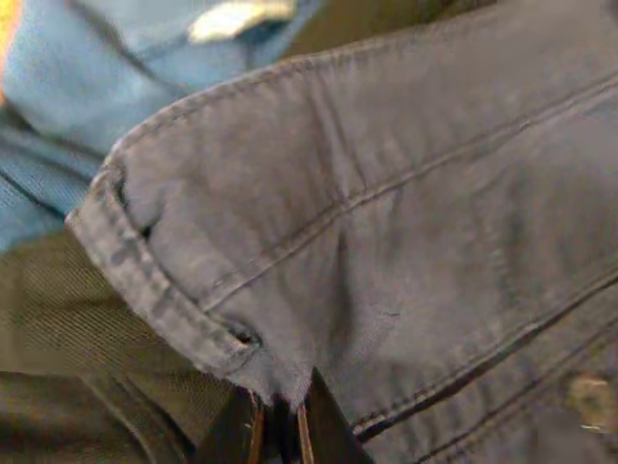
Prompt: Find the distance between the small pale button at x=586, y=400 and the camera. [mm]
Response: 131 millimetres

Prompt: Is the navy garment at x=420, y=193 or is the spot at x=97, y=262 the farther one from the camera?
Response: The navy garment at x=420, y=193

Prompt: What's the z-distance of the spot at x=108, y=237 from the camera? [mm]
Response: 98 millimetres

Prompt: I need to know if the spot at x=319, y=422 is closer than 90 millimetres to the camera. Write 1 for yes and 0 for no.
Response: 1

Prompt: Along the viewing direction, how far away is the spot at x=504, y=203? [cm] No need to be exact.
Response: 15 centimetres

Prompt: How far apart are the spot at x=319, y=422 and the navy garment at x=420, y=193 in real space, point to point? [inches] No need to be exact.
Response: 4 inches

